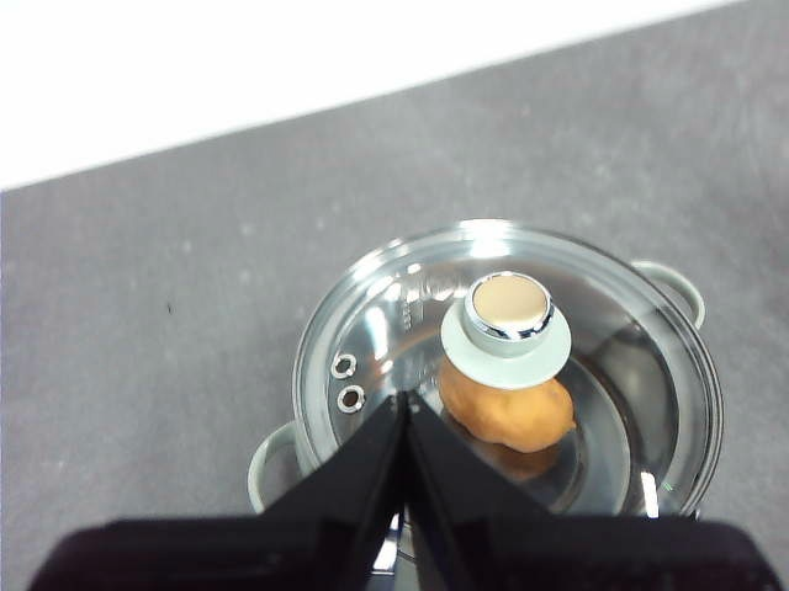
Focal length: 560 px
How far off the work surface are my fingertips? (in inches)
11.9

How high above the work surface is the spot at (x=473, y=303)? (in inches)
7.7

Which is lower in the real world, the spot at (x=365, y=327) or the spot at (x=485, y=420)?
spot at (x=485, y=420)

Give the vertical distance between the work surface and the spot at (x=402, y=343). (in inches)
3.6

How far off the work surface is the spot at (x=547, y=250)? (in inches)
5.3

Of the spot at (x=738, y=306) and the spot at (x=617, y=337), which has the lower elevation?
spot at (x=738, y=306)

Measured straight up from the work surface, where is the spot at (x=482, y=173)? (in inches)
0.0

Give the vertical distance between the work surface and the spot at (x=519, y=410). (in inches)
3.9

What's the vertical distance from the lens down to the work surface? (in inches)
16.6

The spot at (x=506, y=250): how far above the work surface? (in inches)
5.1

